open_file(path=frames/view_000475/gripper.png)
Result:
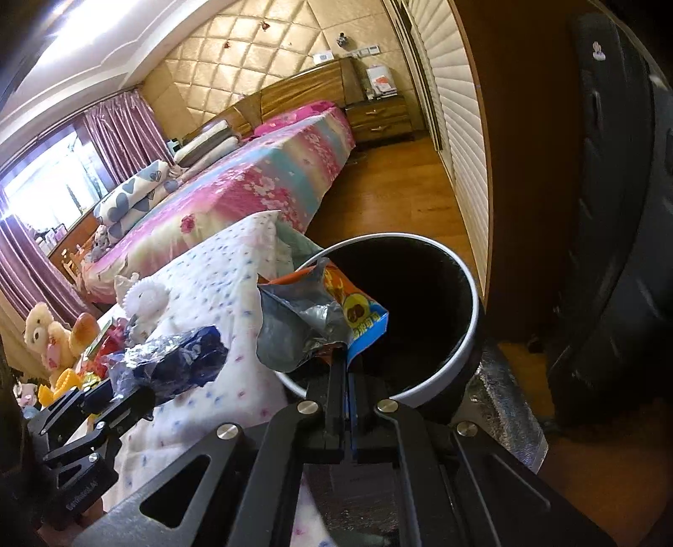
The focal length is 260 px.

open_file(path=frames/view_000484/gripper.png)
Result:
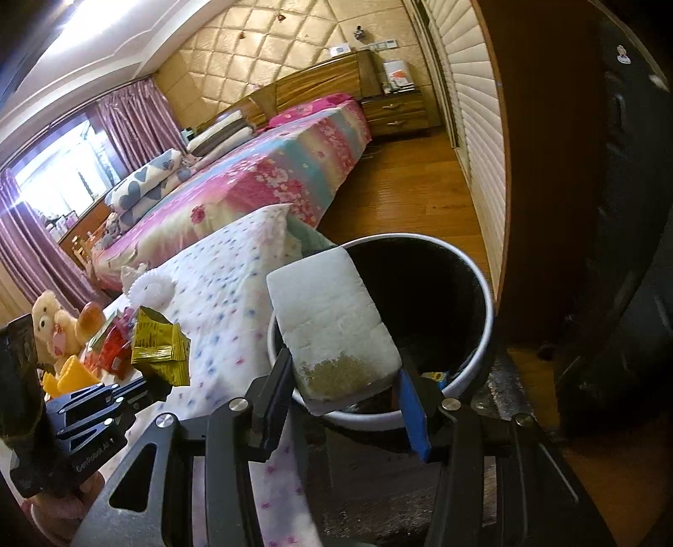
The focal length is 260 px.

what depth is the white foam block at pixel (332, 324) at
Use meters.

0.117

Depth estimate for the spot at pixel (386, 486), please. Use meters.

0.281

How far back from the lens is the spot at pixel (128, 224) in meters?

1.288

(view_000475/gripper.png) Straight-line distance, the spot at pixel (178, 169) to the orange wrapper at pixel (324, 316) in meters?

2.111

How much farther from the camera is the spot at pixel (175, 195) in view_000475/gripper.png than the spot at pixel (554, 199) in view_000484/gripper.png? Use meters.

0.909

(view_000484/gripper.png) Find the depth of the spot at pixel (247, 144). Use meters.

1.384

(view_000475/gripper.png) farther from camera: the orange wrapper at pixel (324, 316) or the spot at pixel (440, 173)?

spot at pixel (440, 173)

